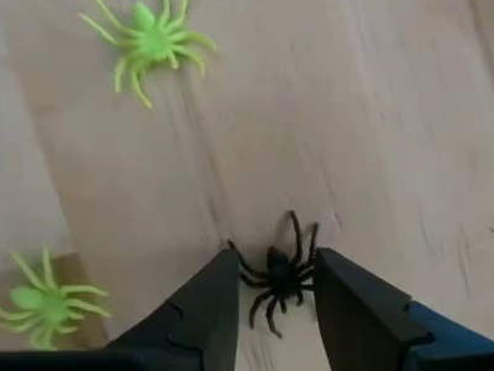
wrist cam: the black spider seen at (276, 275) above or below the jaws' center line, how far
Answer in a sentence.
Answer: I'd say 0.5 centimetres down.
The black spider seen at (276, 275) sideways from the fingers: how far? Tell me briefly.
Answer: 0.2 centimetres left, approximately.
